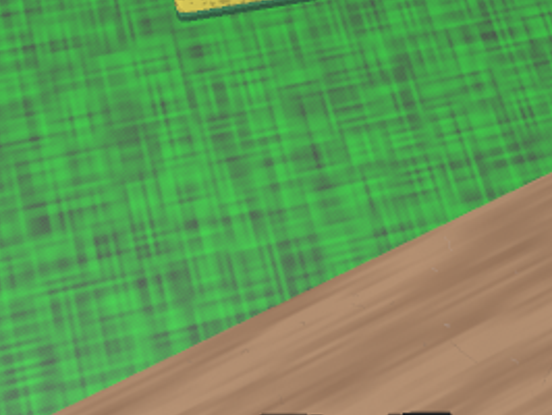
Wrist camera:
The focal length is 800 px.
Q: Estimate the distance from the camera to the spot at [289, 266]. Answer in centimetres.
A: 30.1
Q: Depth of the spot at [314, 328] from the viewer in centimetres?
A: 29.3
Q: For the log: distance between the spot at [380, 198] and the spot at [443, 79] in centimetres?
A: 5.8
